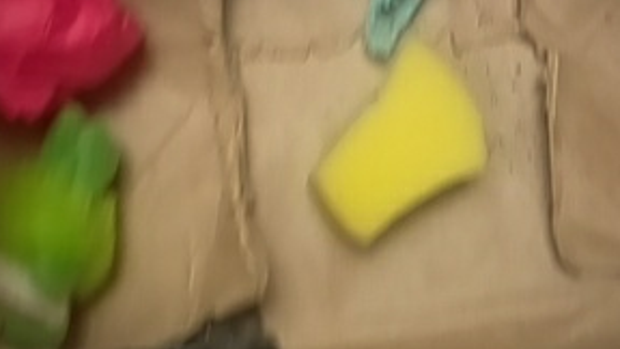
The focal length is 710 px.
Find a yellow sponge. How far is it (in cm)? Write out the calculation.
Position in the image: (416, 145)
Edge pixels: (316, 189), (467, 93)
Size in pixels = sqrt((467 - 316)**2 + (189 - 93)**2) = 179 px
True size ~ 5.3 cm
Distance from the camera = focal length * true size / size in pixels = 710 * 5.3 / 179 = 21.0 cm
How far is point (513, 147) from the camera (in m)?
0.236
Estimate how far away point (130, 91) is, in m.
0.235
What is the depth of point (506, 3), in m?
0.238
